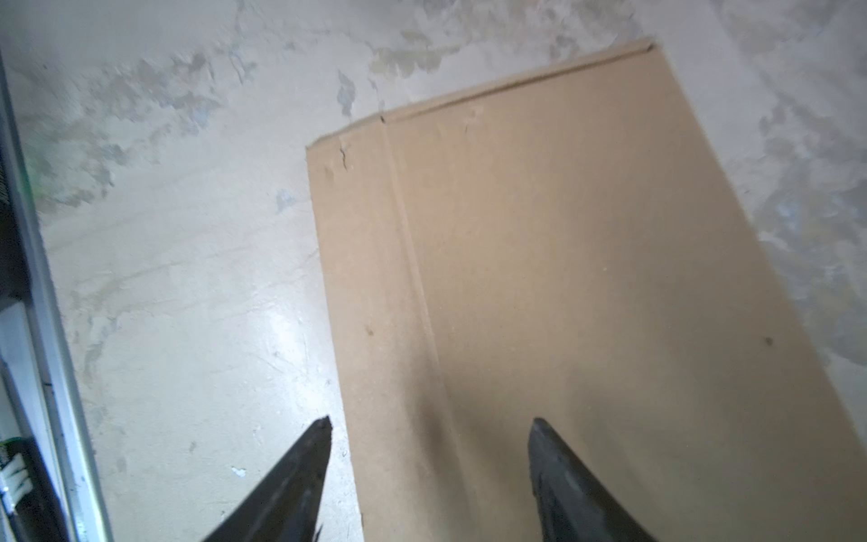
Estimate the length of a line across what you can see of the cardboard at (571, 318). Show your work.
Real size ≈ 20.8 cm
Edge pixels: (336, 355), (779, 286)
Apparent size = √((779 - 336)² + (355 - 286)²) = 448 px
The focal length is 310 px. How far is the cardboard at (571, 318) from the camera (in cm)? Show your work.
Depth = focal length × real size / apparent size = 310 × 20.8 / 448 = 14.4 cm
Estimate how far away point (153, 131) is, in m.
0.25
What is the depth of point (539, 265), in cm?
14.9
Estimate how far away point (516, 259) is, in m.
0.15
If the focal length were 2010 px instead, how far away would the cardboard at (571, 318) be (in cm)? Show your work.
Depth = focal length × real size / apparent size = 2010 × 20.8 / 448 = 93.3 cm
